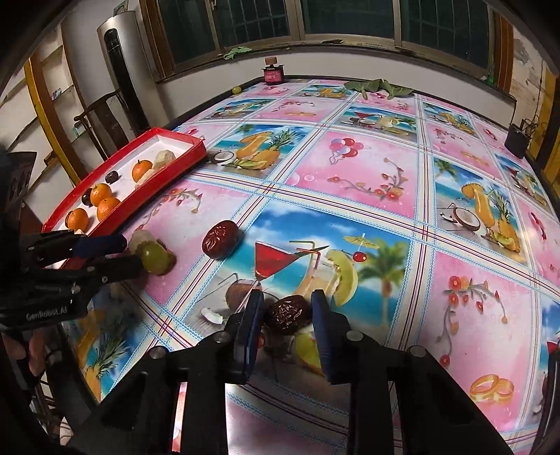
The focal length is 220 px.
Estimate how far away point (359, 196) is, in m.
0.18
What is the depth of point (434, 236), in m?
0.15
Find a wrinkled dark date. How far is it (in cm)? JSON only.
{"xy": [220, 240], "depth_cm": 14.9}
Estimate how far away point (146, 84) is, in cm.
119.4
